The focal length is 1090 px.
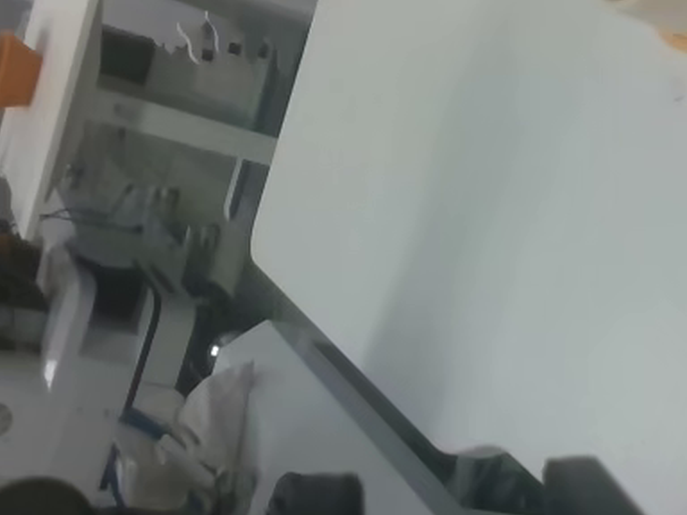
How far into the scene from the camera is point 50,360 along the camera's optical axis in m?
2.978

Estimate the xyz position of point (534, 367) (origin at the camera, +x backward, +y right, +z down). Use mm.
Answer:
(-443, 78, 45)

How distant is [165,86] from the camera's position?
10.951 feet

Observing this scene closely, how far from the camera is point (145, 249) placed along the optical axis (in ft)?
10.551

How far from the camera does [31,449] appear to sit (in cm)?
302.4

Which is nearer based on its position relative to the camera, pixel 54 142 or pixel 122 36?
pixel 54 142

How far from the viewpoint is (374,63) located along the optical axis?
0.658 m

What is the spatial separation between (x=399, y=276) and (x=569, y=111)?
0.473 feet

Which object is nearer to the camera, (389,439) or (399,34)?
(399,34)

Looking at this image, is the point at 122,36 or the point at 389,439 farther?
the point at 122,36

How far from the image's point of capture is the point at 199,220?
327.4cm

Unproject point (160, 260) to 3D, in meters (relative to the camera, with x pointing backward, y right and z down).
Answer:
(-3.234, -0.533, 0.007)

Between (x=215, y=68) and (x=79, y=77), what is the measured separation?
109.8 centimetres

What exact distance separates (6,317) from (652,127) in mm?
2735

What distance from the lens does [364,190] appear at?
0.632m

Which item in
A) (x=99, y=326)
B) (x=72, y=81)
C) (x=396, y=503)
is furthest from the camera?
(x=99, y=326)

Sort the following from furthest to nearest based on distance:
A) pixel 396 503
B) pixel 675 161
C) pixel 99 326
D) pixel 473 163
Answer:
1. pixel 99 326
2. pixel 396 503
3. pixel 473 163
4. pixel 675 161

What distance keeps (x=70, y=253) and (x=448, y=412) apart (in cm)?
263.3

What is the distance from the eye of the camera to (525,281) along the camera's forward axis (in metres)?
0.463

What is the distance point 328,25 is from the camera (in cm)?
74.3

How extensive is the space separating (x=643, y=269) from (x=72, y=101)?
2.041 metres

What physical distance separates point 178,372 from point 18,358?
0.416 metres

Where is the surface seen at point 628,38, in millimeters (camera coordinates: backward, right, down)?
(-437, 116, -89)
